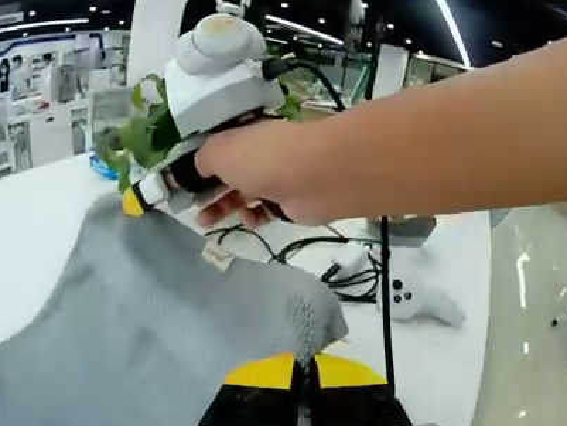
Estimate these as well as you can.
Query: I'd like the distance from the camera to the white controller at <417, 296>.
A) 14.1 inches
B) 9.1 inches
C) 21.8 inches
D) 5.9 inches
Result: A
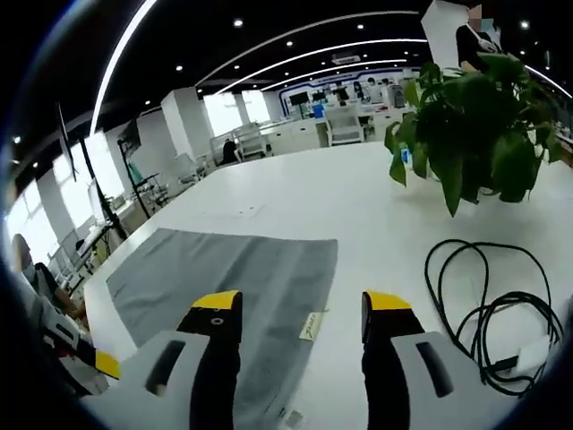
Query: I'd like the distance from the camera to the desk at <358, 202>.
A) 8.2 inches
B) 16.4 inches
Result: B
